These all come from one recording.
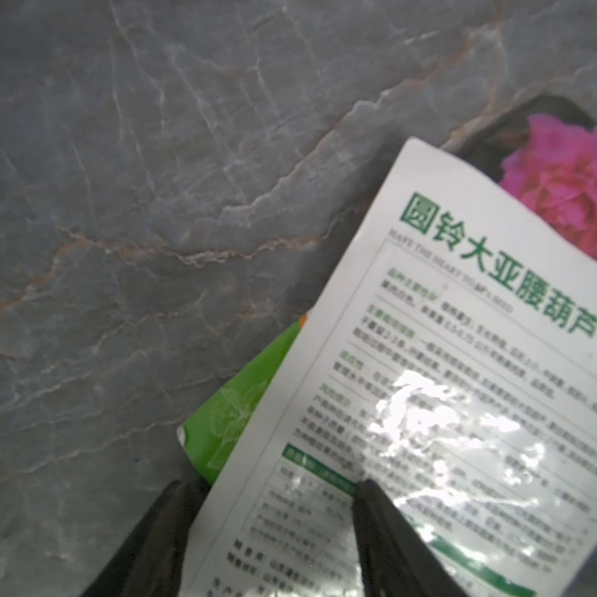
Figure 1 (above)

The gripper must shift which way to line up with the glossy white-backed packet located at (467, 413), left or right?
right
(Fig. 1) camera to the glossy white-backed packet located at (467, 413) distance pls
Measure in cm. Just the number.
8.5
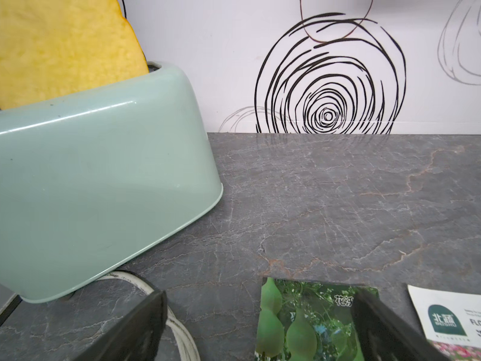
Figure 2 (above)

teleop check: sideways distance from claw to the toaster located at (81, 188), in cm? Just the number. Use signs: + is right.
-14.5
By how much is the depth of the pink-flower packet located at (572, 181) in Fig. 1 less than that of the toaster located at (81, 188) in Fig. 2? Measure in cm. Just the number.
7.0
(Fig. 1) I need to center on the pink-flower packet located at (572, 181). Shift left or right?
right
